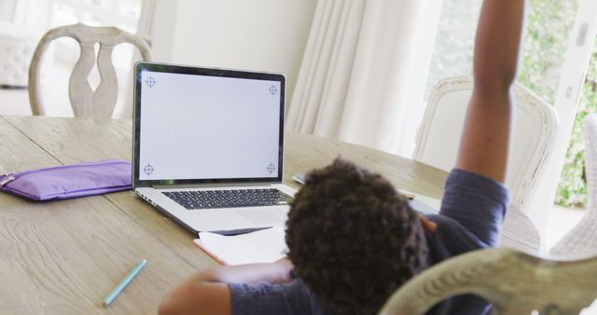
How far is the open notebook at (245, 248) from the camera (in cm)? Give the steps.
Opposite edges: (194, 243), (284, 236)
Actual span across the line of sight ≈ 13.9 cm
Span in pixels = sqrt((284 - 194)^2 + (243 - 236)^2) = 90 px
Focal length ≈ 690 px
Depth = focal length * actual span / span in pixels = 690 * 13.9 / 90 = 106.6 cm
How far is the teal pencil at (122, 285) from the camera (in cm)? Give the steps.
Opposite edges: (145, 259), (103, 305)
Actual span across the line of sight ≈ 7.8 cm
Span in pixels = sqrt((145 - 103)^2 + (305 - 259)^2) = 62 px
Depth = focal length * actual span / span in pixels = 690 * 7.8 / 62 = 86.8 cm
